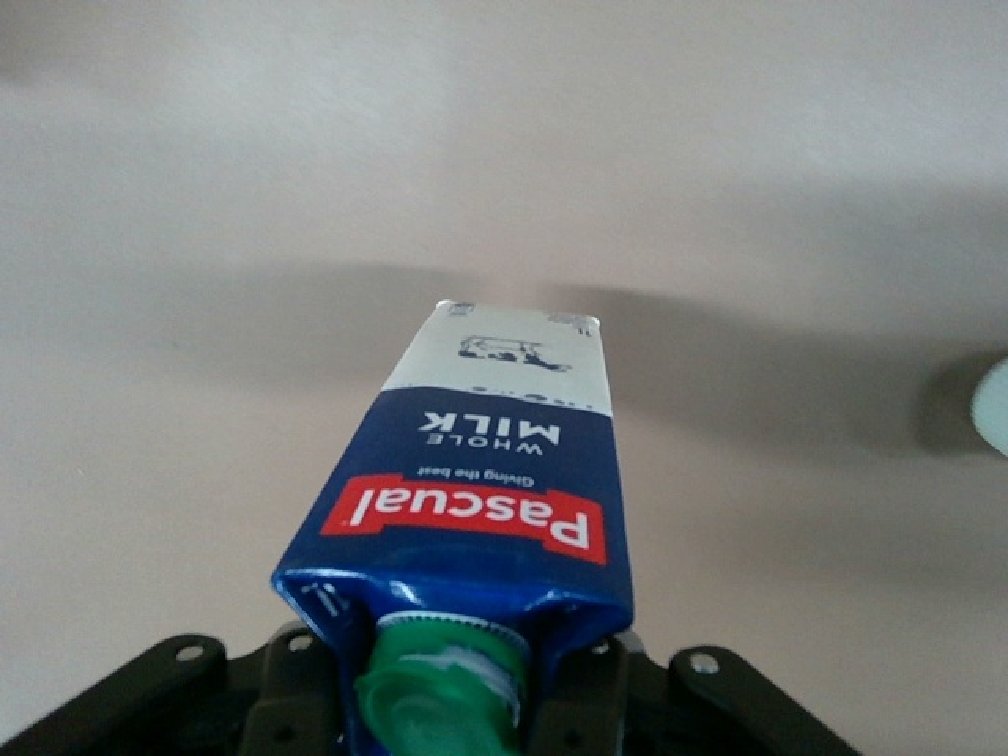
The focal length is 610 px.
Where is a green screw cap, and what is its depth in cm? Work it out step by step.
Position in the image: (443, 685)
Opposite edges: (356, 684), (525, 684)
Span in pixels = 525 − 356 = 169 px
Physical span ≈ 3.1 cm
Distance = focal length × physical span ÷ span in pixels = 610 × 3.1 ÷ 169 = 11.2 cm
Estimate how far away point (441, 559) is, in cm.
11.4
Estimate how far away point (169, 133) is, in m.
0.396
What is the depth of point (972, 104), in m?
0.347
